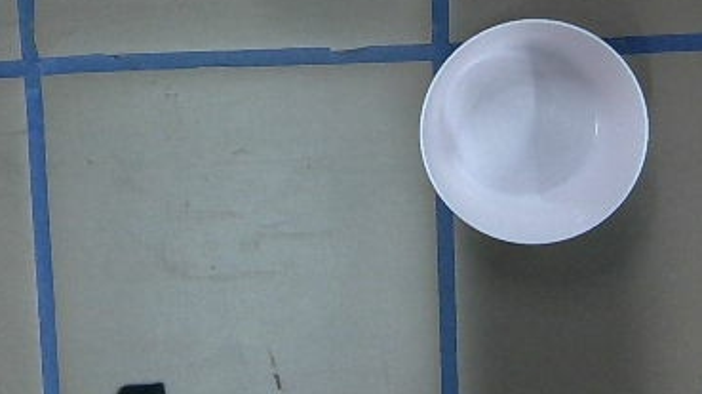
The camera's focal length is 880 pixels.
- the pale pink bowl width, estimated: 12 cm
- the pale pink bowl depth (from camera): 50 cm
